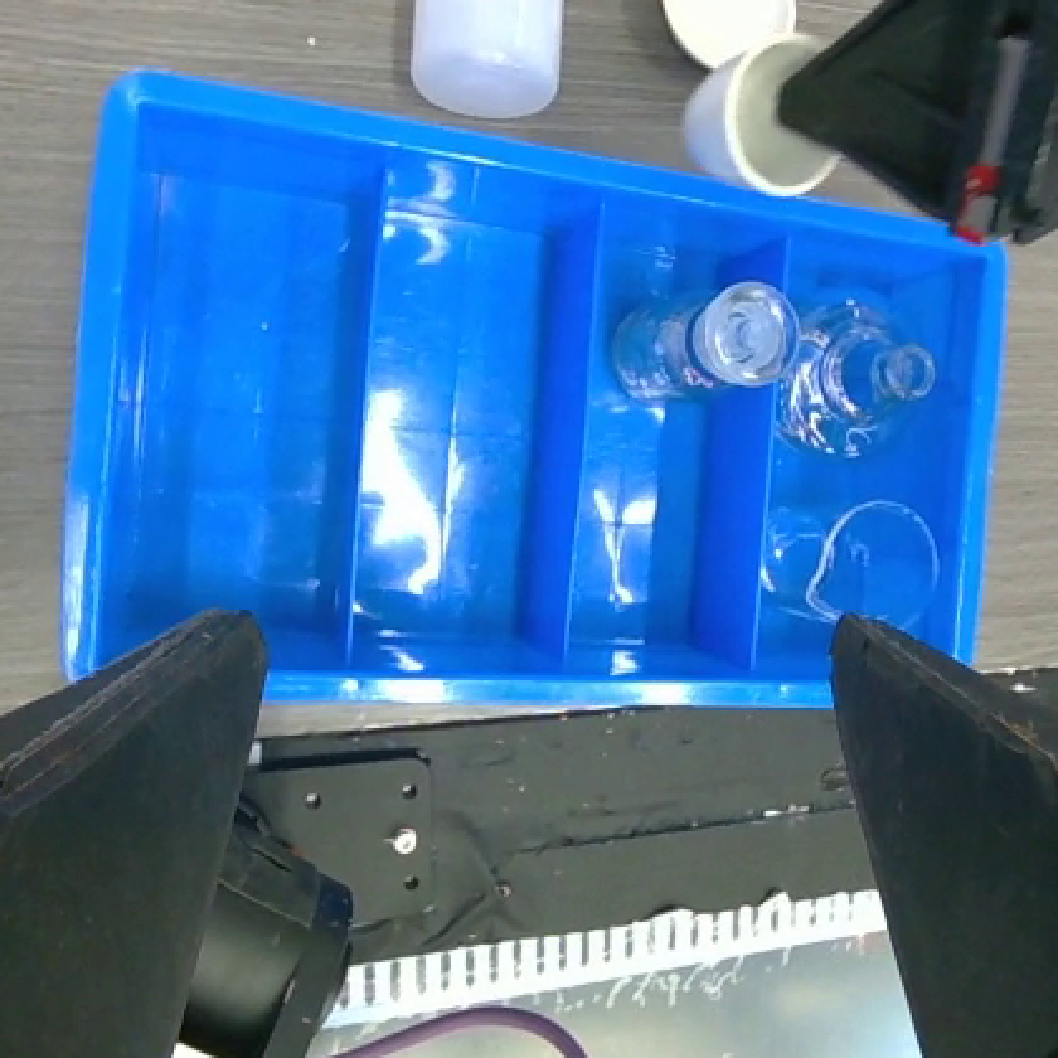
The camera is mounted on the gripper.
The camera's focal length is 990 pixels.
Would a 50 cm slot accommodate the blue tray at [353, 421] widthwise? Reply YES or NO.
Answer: YES
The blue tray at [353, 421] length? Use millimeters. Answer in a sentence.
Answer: The estimate for the length of the blue tray at [353, 421] is 346 mm.
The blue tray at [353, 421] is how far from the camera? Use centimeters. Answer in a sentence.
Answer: In camera coordinates, the blue tray at [353, 421] has a depth of 39.5 cm.
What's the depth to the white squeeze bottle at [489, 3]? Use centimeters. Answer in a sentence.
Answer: The camera sees the white squeeze bottle at [489, 3] at a depth of 37.0 cm.
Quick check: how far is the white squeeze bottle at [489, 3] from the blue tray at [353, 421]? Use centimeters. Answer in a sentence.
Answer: Between the white squeeze bottle at [489, 3] and the blue tray at [353, 421], the distance is 16.7 cm.
